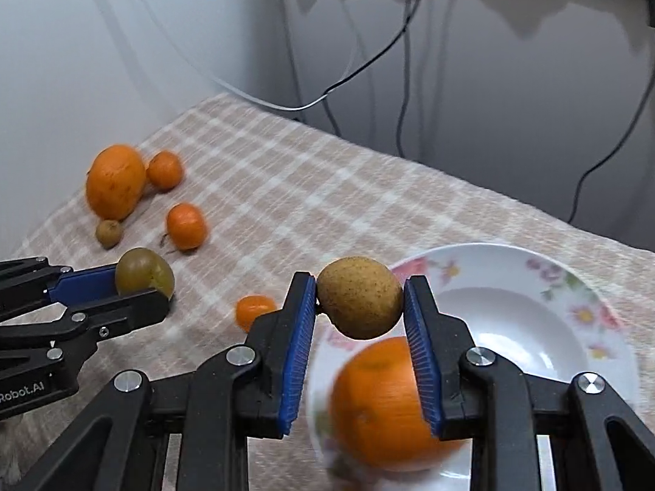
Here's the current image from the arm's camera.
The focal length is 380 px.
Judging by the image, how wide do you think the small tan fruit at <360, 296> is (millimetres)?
25 millimetres.
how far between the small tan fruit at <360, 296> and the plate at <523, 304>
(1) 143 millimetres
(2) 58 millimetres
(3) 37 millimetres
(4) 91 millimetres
1
